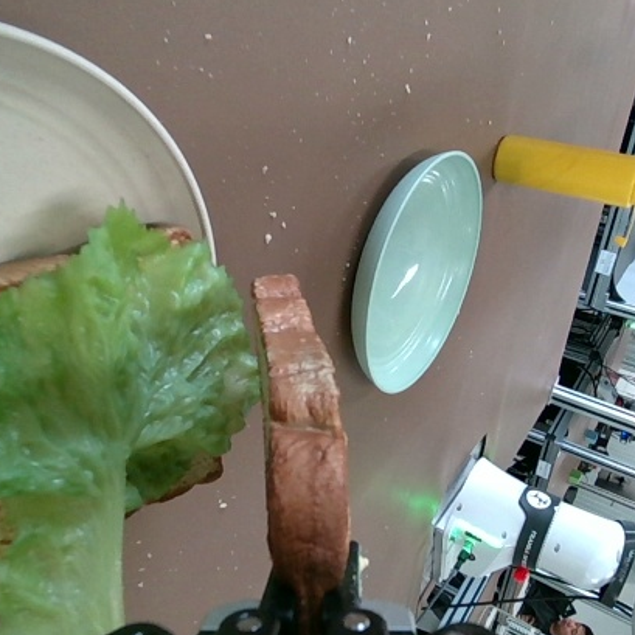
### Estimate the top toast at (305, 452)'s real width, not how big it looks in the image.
0.017 m

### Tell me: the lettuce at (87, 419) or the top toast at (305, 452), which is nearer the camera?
the top toast

